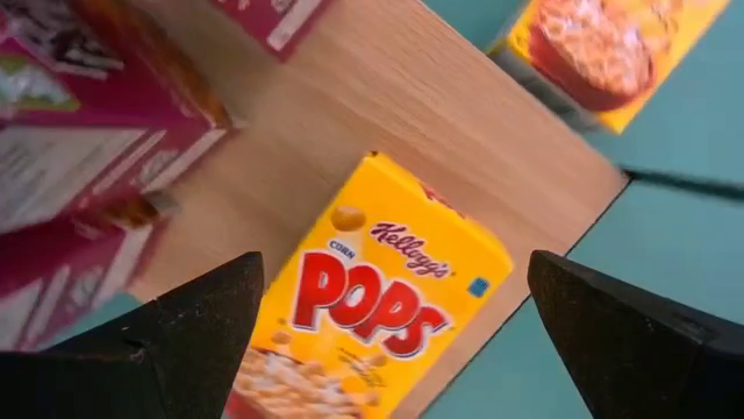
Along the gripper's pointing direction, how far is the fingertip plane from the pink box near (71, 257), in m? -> 0.011 m
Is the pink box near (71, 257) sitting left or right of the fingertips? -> left
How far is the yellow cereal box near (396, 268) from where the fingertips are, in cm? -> 3.1 cm
